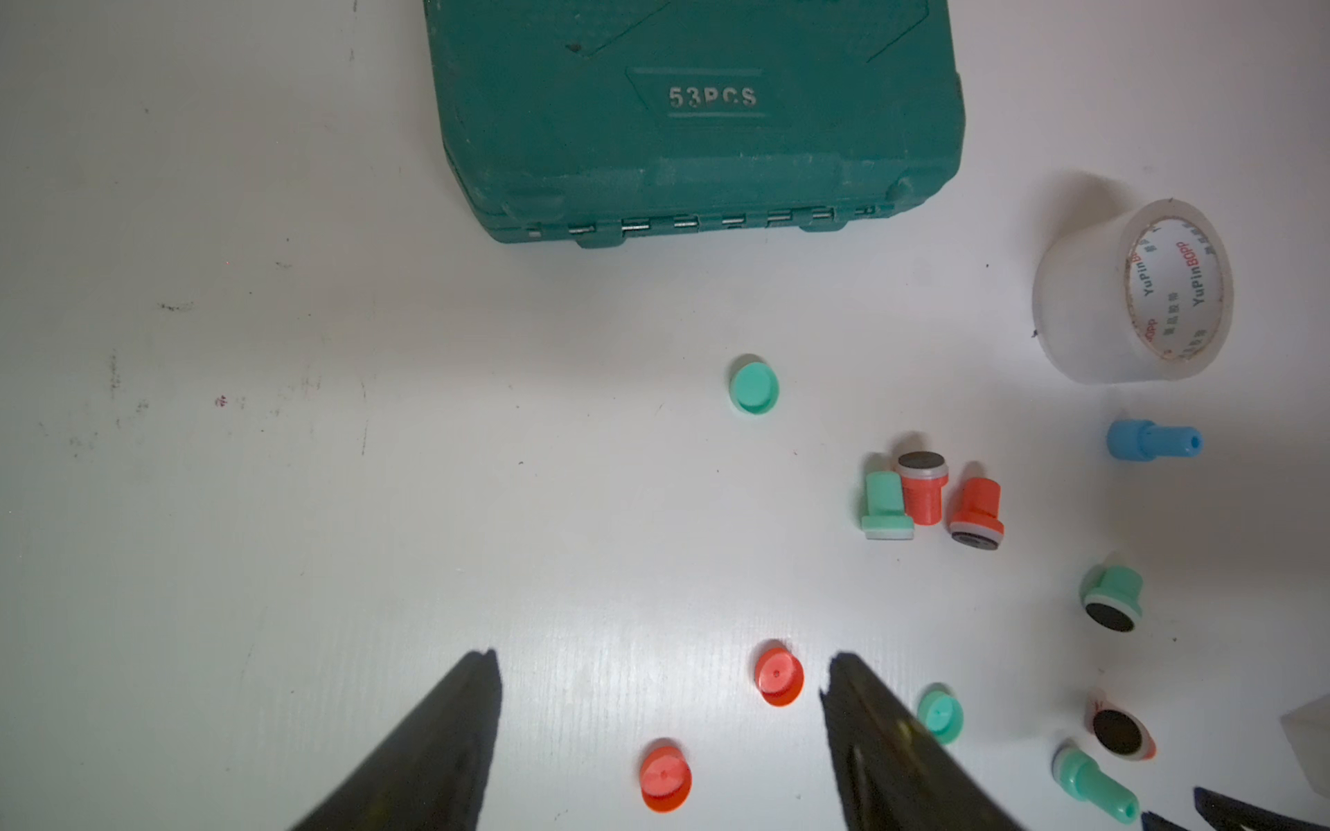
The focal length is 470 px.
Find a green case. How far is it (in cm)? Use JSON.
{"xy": [630, 116], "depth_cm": 19.0}
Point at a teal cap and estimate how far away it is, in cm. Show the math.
Position in the image: (755, 388)
Edges: (754, 361), (754, 414)
Size in the image = 414 - 361 = 53 px
True size ≈ 2.7 cm
Distance from the camera = focal length × true size / size in the image = 470 × 2.7 / 53 = 23.9 cm
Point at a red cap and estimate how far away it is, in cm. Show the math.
Position in the image: (778, 673)
Edges: (759, 657), (798, 696)
Size in the image = √((798 - 759)² + (696 - 657)²) = 55 px
True size ≈ 3.0 cm
Distance from the camera = focal length × true size / size in the image = 470 × 3.0 / 55 = 25.6 cm
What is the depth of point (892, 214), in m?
0.250
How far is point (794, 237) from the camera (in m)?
0.265
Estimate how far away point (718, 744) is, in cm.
24.8
